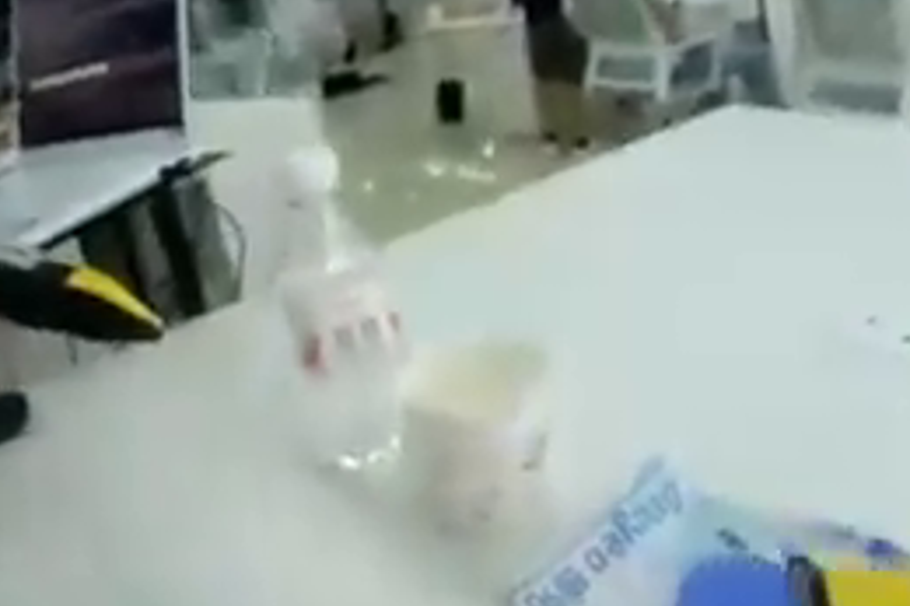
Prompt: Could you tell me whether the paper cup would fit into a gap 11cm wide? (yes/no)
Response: Yes

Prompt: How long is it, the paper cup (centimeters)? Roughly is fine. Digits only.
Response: 9

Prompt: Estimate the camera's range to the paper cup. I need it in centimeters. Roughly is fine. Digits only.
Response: 31

